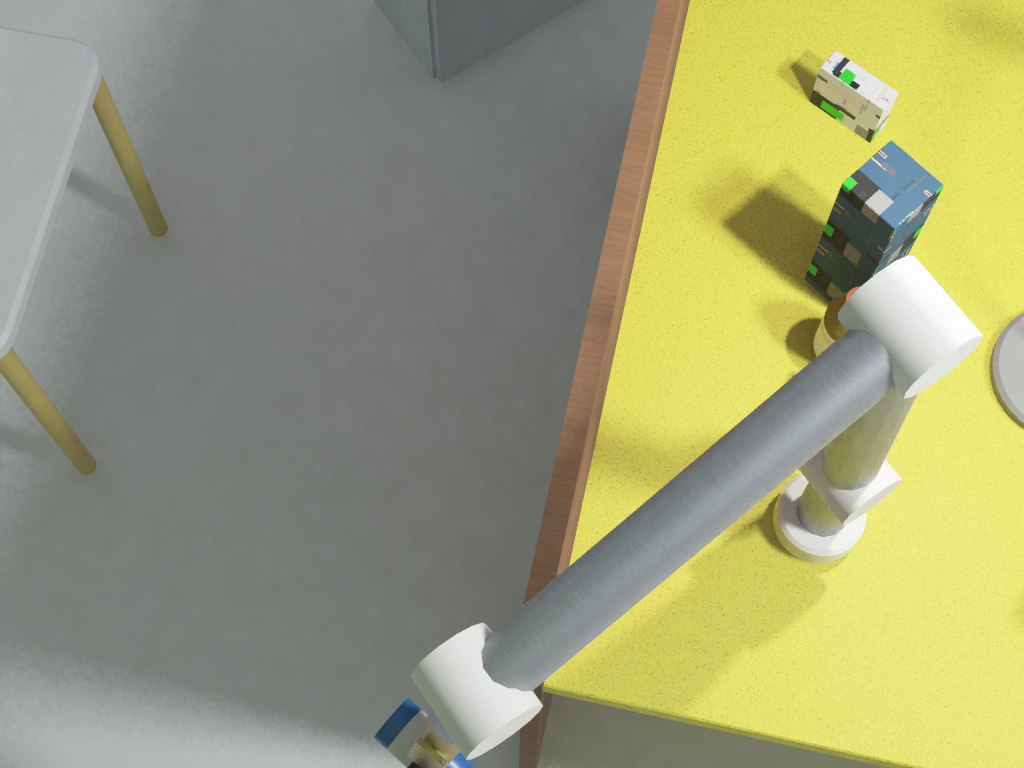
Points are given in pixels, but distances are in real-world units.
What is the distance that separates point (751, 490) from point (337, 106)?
1544mm

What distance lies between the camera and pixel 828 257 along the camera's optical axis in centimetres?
165.0

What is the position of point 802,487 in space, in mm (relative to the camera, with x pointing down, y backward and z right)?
(102, -1606, 286)

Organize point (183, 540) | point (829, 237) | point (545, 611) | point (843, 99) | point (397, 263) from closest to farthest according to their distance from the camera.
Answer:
point (545, 611)
point (829, 237)
point (843, 99)
point (183, 540)
point (397, 263)

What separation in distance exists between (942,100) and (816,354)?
35.2 cm

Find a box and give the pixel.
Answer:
[853,96]

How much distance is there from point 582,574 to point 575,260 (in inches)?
51.79

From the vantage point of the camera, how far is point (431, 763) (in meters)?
1.292

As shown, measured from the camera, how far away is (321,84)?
252.9 centimetres

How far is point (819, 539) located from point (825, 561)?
31 millimetres

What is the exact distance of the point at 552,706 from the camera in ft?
7.145

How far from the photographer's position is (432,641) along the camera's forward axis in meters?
2.210

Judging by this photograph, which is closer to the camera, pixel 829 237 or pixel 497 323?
pixel 829 237

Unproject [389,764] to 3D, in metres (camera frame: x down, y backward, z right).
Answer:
(0.502, -2.150, -0.162)

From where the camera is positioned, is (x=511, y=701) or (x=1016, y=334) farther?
(x=1016, y=334)

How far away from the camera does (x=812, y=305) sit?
67.55 inches

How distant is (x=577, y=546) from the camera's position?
162.0cm

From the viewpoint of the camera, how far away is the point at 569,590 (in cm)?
114.3
